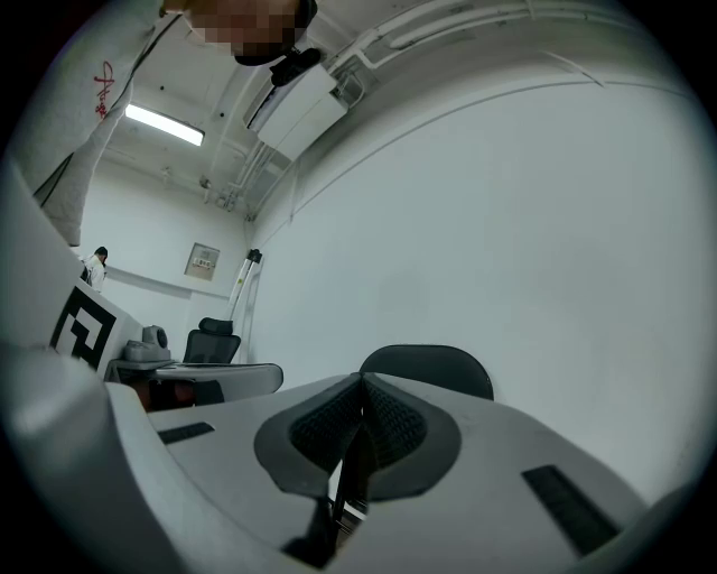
further back: the spot at 409,256 or the spot at 317,202 ... the spot at 317,202
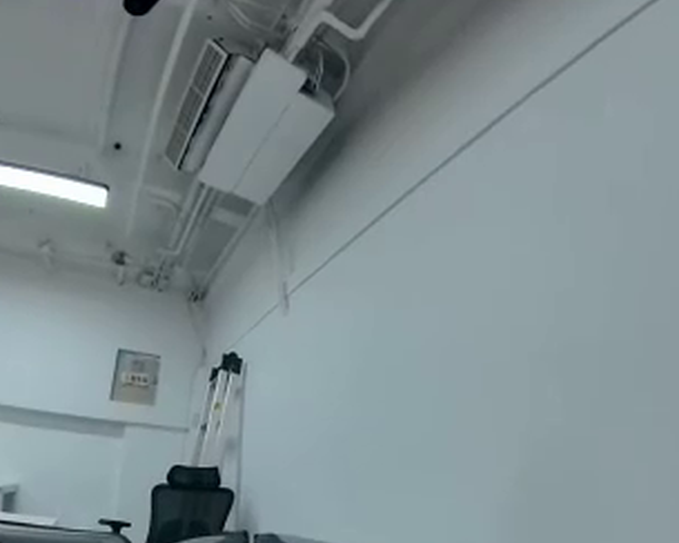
further back: the spot at 54,72 or the spot at 170,208 ... the spot at 170,208
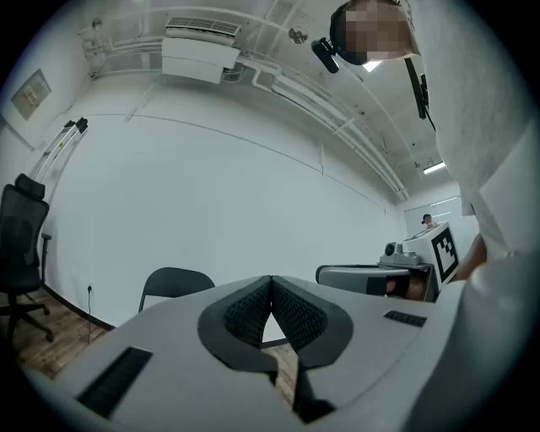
further back: the spot at 267,151 or the spot at 237,238 ... the spot at 267,151
